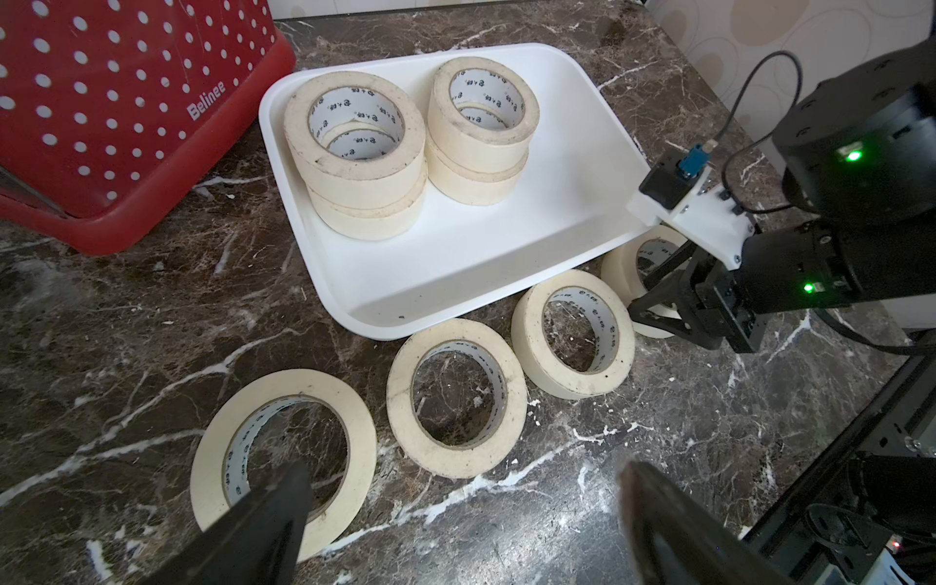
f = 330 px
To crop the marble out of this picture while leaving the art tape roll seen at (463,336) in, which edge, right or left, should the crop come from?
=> Left
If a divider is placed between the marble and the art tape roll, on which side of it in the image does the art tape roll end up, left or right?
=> Right
